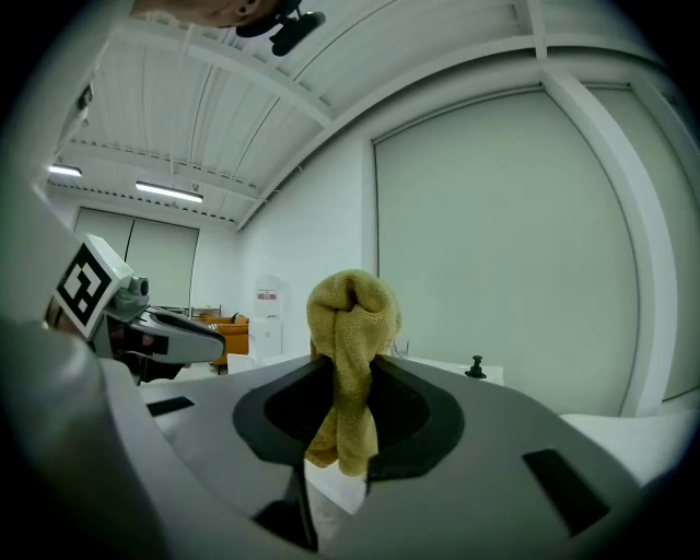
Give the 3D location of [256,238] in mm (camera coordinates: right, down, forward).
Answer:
(-1756, -720, 2777)

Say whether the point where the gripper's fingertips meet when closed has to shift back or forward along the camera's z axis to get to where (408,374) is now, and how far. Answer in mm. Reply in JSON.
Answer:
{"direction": "back", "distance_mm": 33}

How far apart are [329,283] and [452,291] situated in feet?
3.053

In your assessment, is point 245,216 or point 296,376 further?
point 245,216

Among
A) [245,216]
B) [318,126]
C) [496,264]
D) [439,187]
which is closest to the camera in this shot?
[496,264]

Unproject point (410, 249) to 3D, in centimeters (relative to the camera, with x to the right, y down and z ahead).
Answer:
(38.2, -18.0, 102.4)

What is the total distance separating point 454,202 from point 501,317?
0.699 metres

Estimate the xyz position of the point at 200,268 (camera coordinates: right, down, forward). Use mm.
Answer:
(-3739, -233, 3267)

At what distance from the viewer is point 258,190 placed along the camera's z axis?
2.527m

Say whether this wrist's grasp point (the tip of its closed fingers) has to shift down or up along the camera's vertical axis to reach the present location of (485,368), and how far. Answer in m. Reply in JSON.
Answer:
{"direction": "down", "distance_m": 0.369}

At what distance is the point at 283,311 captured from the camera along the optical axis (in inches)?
68.09

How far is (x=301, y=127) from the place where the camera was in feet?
4.673

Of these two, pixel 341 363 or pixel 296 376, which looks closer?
pixel 296 376

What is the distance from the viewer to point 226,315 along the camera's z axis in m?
3.588

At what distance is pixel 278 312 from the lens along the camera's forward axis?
1.739m

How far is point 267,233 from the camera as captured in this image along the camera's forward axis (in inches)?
93.76

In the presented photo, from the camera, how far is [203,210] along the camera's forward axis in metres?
3.085

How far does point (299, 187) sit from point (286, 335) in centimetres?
175.4

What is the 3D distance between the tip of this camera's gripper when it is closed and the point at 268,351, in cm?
186.5

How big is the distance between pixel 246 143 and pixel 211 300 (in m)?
3.619

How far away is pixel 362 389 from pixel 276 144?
2.517 m

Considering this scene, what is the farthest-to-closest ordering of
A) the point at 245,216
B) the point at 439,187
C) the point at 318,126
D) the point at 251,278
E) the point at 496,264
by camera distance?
the point at 245,216, the point at 251,278, the point at 318,126, the point at 439,187, the point at 496,264

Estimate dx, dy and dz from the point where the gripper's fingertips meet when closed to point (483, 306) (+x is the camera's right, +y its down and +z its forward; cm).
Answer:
(69.2, 9.7, 60.9)

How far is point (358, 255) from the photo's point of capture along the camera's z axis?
3.593 ft

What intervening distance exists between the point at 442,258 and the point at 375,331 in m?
0.957

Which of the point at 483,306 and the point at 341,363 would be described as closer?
the point at 341,363

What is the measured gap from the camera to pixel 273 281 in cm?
175.9
